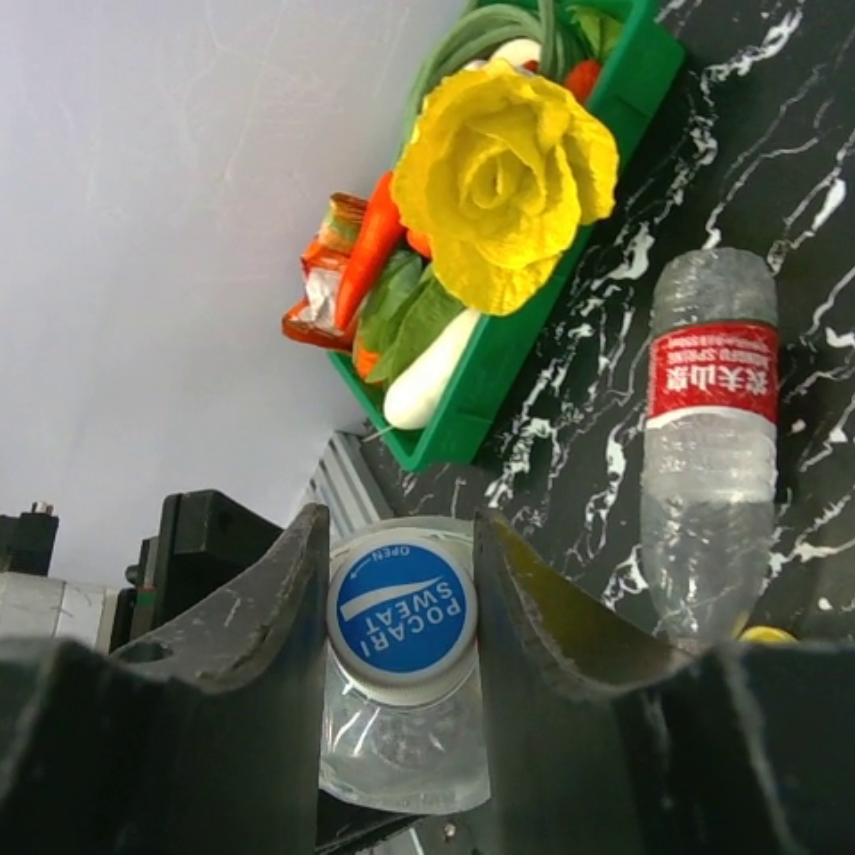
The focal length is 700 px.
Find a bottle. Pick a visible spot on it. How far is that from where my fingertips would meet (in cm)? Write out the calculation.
Where the fingertips would meet: pixel (408, 526), depth ≈ 14.9 cm
Bottle: pixel (713, 383), depth ≈ 34.7 cm
Ahead = object depth − fingertip depth = 34.7 − 14.9 = 19.8 cm
Right of the fingertips ≈ 15.0 cm
Down from the fingertips ≈ -4.5 cm
Straight-line distance = √(ahead² + right² + down²) = √(19.8² + 15.0² + (-4.5)²) = 25.2 cm
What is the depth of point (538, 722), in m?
0.077
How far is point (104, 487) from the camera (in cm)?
76.6
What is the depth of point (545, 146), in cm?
41.6
